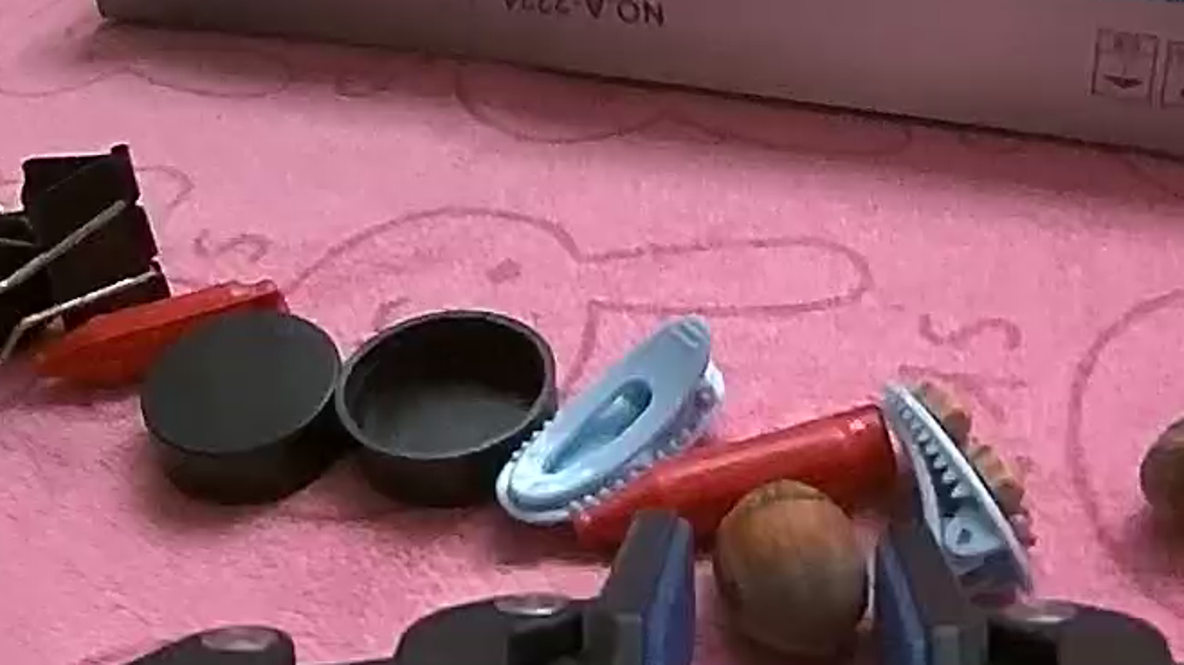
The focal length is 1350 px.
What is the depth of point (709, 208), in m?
0.256
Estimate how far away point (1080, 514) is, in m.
0.189
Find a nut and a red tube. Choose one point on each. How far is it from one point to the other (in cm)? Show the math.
Nut: pixel (792, 543), depth ≈ 16.4 cm
Red tube: pixel (732, 476), depth ≈ 18.3 cm
Gap in the image plane ≈ 0.9 cm
Depth gap = 18.3 - 16.4 = 1.9 cm
Straight-line distance = √(gap in the image plane² + depth gap²) = √(0.9² + 1.9²) = 2.1 cm
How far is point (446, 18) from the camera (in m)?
0.297
